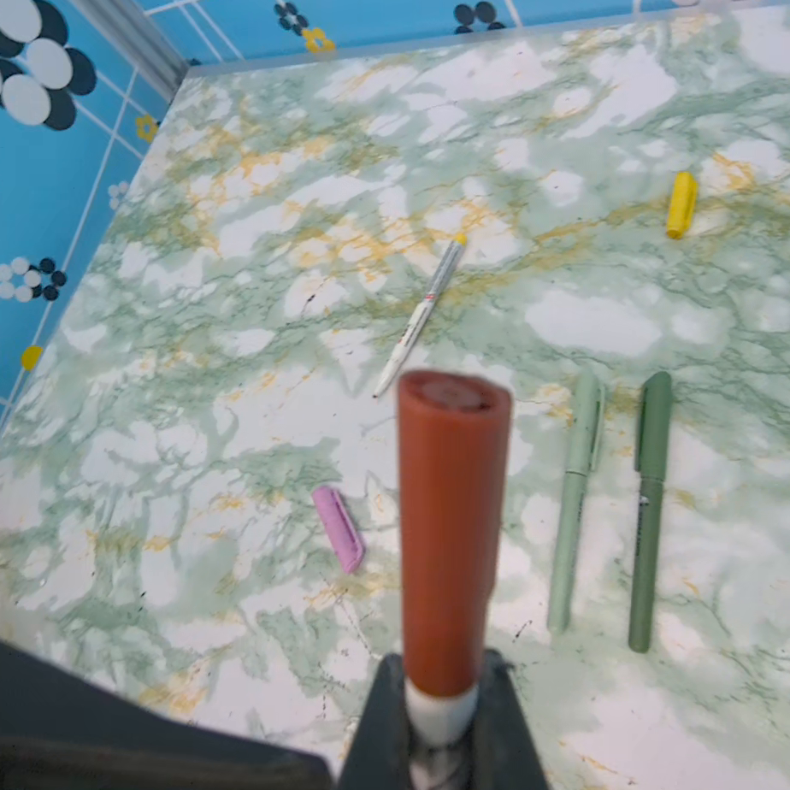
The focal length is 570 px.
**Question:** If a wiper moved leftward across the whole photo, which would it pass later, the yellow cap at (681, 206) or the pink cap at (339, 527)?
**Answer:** the pink cap

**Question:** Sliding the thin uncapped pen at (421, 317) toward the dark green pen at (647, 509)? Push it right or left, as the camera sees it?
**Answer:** right

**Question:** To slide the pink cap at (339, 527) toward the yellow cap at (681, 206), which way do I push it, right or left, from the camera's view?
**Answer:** right

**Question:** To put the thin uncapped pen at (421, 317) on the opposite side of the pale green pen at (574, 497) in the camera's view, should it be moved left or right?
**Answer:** right

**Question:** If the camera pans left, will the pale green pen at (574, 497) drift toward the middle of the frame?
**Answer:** no

